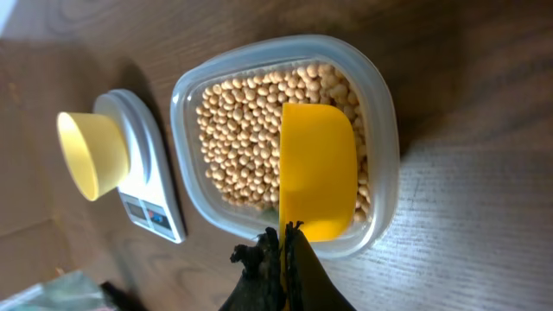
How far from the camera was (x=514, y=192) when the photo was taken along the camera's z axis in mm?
152

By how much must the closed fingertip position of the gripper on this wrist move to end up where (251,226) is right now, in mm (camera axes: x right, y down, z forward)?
(-16, 16, 101)

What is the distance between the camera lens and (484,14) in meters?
0.141

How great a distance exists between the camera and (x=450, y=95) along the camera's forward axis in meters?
0.159

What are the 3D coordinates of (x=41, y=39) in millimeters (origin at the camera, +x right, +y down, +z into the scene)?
(-497, -245, 594)

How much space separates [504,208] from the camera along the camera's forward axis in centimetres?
15.7

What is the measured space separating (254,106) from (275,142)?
0.100 feet

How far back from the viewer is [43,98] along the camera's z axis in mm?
698

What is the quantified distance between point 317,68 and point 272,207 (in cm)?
10.1

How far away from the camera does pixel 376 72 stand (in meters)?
0.118

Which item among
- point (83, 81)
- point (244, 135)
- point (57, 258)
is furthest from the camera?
point (57, 258)

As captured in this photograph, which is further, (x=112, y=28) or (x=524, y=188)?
(x=112, y=28)

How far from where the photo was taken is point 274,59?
0.489ft

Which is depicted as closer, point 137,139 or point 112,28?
point 137,139

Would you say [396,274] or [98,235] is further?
[98,235]

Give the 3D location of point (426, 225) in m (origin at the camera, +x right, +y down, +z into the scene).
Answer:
(0.102, 0.048, 0.187)

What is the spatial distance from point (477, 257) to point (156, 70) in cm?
36.0

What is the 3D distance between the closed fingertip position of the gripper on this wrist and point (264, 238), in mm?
8

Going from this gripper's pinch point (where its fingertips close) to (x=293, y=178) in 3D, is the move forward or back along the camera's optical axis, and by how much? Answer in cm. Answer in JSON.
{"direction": "forward", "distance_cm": 1.8}

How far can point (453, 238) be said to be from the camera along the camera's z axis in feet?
0.584

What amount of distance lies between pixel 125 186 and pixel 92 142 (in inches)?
4.14

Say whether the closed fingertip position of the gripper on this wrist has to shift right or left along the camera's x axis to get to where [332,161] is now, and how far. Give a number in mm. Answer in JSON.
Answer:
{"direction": "right", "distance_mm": 25}

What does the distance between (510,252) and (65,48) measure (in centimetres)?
68.7

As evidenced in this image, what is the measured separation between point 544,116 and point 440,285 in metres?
0.123

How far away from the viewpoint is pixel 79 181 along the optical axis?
0.398 meters

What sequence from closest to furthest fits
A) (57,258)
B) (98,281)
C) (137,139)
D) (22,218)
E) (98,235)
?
(137,139)
(98,235)
(98,281)
(22,218)
(57,258)

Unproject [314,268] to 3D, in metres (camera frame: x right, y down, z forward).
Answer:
(0.010, 0.028, 0.069)
